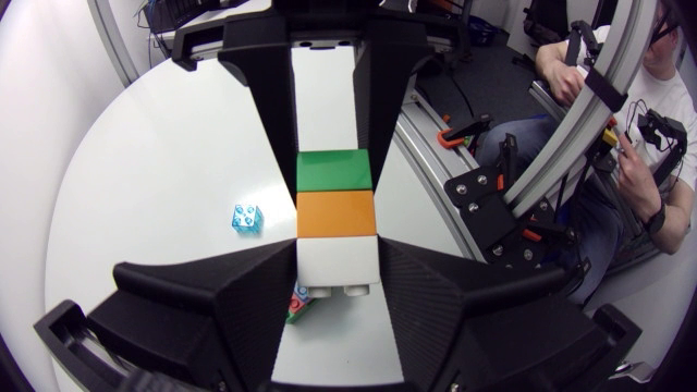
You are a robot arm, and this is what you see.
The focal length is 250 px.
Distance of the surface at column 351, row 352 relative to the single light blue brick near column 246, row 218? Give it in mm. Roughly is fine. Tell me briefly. That's roughly 205 mm.
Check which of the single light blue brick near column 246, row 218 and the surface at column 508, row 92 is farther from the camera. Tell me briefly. The surface at column 508, row 92 is more distant.
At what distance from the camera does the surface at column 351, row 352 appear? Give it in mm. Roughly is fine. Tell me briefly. Estimated at 222 mm.
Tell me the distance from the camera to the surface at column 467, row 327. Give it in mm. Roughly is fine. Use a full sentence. The camera is 33 mm from the surface at column 467, row 327.
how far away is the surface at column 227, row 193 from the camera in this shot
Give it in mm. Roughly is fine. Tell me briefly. 342 mm from the camera.
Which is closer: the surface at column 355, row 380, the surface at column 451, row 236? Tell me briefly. The surface at column 355, row 380, I think.
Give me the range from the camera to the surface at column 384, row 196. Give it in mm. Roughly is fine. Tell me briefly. Roughly 333 mm from the viewpoint.
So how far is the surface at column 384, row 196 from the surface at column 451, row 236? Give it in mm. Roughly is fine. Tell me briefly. ~107 mm
